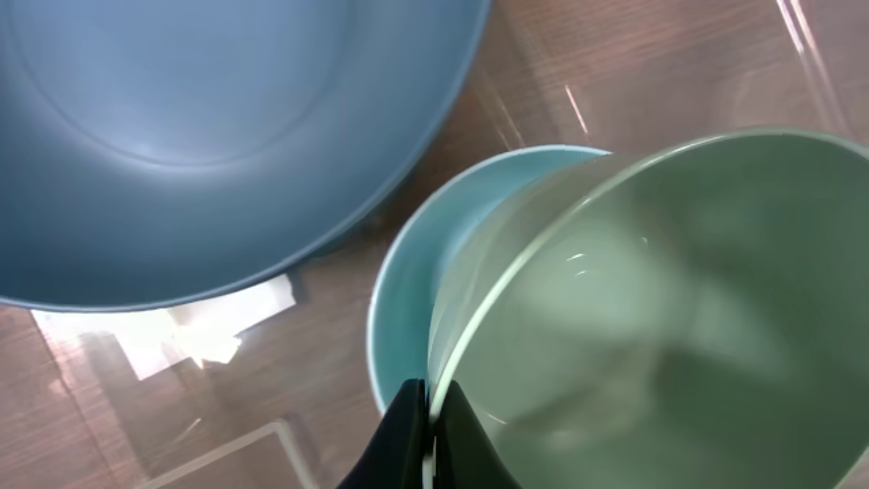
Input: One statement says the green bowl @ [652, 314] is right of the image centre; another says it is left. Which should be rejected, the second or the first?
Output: the second
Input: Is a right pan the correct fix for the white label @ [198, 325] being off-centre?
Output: no
